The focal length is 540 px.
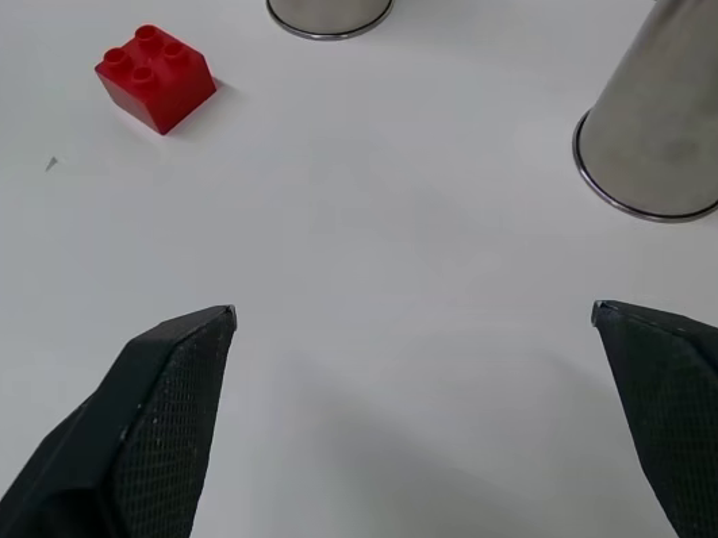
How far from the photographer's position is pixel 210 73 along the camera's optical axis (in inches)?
8.97

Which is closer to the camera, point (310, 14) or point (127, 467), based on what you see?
point (127, 467)

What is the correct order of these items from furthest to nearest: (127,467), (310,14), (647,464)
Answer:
(310,14) → (647,464) → (127,467)

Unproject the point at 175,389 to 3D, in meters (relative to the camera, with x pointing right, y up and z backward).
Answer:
(-0.025, -0.016, -0.072)

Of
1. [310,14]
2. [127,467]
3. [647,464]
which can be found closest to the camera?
[127,467]

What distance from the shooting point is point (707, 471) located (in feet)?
0.226

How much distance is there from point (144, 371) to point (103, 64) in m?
0.190

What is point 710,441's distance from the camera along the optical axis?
0.225ft

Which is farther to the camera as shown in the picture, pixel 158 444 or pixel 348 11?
pixel 348 11

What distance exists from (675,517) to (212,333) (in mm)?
77

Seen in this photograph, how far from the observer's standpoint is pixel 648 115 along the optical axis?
0.580 ft

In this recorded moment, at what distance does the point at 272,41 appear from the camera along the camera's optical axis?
0.840ft

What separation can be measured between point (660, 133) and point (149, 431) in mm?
181

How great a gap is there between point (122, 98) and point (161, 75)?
2.3cm

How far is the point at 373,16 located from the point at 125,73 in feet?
0.383

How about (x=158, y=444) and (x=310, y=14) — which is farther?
(x=310, y=14)

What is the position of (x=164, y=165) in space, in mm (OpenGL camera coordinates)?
(-82, 44, -225)

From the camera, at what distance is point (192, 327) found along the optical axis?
8.5cm

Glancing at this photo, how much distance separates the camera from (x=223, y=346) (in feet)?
0.322

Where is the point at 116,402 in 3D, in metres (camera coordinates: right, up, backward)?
(-0.029, -0.016, -0.064)

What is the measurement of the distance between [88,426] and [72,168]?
7.73 inches

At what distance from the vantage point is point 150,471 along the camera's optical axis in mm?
64

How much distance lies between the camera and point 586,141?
8.27 inches
